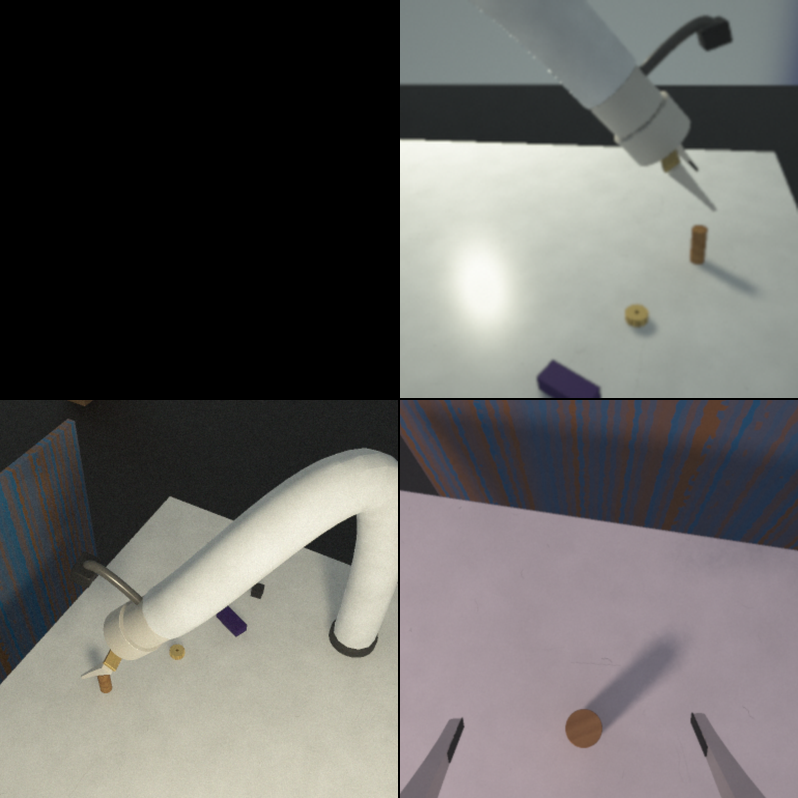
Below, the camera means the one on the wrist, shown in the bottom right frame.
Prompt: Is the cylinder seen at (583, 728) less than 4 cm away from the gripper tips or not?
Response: No.

